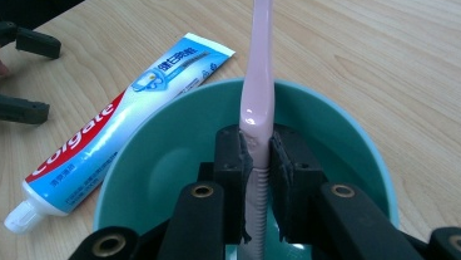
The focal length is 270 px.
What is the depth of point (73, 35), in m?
0.333
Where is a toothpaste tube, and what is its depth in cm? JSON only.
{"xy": [117, 124], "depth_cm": 20.2}
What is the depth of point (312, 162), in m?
0.076
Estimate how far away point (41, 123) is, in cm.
25.7
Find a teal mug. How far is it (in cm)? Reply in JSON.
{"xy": [155, 170], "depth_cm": 11.3}
